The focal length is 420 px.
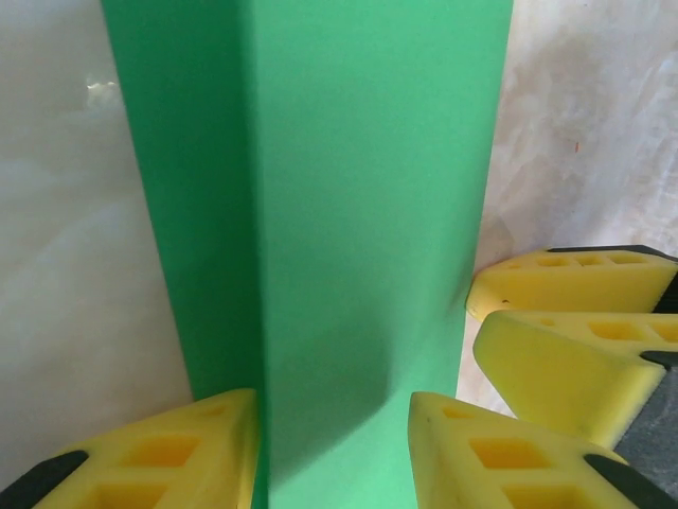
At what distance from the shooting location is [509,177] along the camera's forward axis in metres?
0.137

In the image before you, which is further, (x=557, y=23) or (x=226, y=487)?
(x=557, y=23)

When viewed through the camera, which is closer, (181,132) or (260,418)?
(181,132)

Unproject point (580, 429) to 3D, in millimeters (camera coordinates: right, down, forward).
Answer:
(55, 38, 92)

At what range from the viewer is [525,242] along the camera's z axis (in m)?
0.160

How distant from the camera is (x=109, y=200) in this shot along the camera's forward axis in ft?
0.216

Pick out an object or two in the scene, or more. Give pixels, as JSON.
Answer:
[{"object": "paper", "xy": [360, 211]}]

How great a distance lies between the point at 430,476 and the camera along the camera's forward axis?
0.076 meters

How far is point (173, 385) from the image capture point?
84mm

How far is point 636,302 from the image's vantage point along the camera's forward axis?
0.414 feet

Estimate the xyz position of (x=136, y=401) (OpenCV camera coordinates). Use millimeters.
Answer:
(-38, 28, 80)

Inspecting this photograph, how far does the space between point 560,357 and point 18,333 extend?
0.107 metres

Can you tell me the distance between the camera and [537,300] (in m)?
0.132

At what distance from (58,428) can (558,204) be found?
0.577 ft

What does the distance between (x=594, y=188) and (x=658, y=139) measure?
2.71 inches

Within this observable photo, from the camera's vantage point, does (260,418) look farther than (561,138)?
No

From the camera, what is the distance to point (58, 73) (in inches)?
2.23
